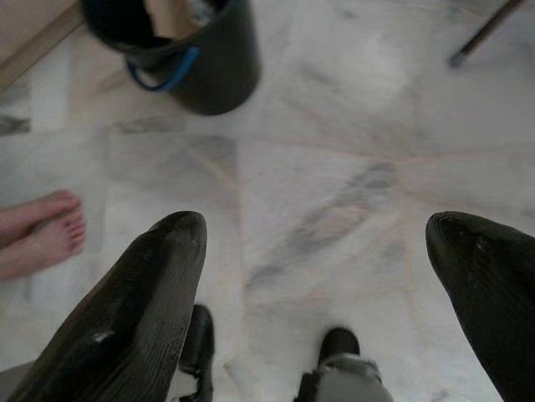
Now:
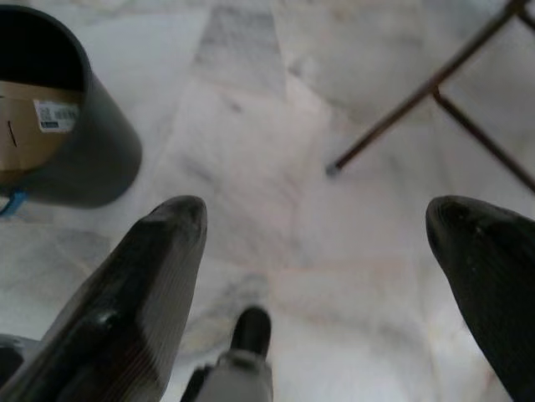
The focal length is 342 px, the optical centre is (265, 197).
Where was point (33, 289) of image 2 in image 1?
[169, 191]
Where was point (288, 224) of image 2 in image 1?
[411, 115]
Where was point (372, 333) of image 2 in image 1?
[511, 218]
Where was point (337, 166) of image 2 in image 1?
[459, 56]
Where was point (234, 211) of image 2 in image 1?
[354, 107]
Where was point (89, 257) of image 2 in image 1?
[217, 160]
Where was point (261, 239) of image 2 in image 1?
[383, 132]
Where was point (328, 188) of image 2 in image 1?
[451, 78]
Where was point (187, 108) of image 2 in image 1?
[302, 19]
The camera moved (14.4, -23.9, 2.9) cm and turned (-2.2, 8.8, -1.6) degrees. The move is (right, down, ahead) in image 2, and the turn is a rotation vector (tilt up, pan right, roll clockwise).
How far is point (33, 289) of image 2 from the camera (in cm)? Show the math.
Match in image 1: (169, 191)
Lens distortion: small
Corrected for the turn = (169, 191) rotated by (2.2, -8.8, 1.6) degrees = (109, 173)
Shift in y = 173 - 289 = -116 px
Pixels from centre = 173 - 197 = -24 px
Depth = (focal length * move down - pixels from centre * move ahead) / shift = (342 * (-23.9) - (-24) * 2.9) / (-116) = (-8173.8 - (-69.6)) / (-116) = -8104.2 / (-116) = 69.9 cm
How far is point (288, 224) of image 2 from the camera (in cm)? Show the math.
Match in image 1: (411, 115)
Lens distortion: small
Corrected for the turn = (411, 115) rotated by (2.2, -8.8, 1.6) degrees = (356, 109)
Shift in y = 109 - 224 = -115 px
Pixels from centre = 109 - 197 = -88 px
Depth = (focal length * move down - pixels from centre * move ahead) / shift = (342 * (-23.9) - (-88) * 2.9) / (-115) = (-8173.8 - (-255.2)) / (-115) = -7918.6 / (-115) = 68.9 cm
